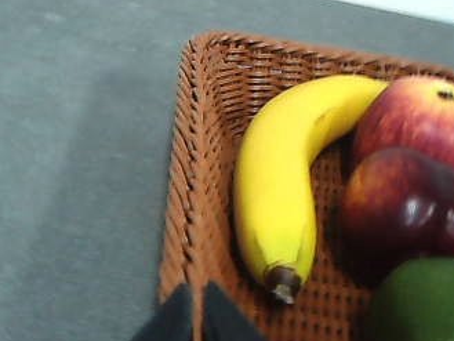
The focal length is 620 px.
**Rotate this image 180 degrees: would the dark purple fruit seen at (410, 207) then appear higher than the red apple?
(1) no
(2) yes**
2

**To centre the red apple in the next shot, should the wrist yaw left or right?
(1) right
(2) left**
1

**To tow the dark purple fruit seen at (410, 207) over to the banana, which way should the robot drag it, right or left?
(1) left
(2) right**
1

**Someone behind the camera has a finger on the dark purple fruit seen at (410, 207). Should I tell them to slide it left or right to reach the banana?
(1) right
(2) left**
2

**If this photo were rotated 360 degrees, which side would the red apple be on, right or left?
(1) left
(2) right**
2

